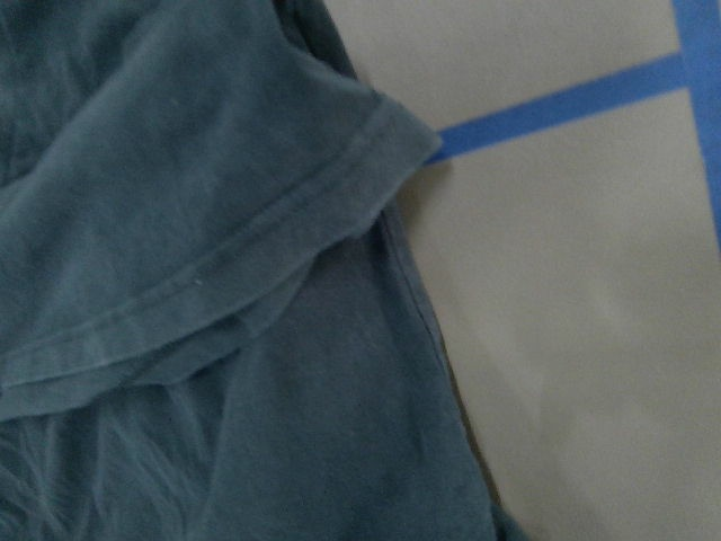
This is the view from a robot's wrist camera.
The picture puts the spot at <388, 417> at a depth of 0.194m.
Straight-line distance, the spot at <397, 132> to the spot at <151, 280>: 0.106m.
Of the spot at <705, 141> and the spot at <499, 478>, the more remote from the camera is the spot at <499, 478>.
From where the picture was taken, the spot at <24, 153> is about 0.264m away.
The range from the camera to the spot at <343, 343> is 0.190m.
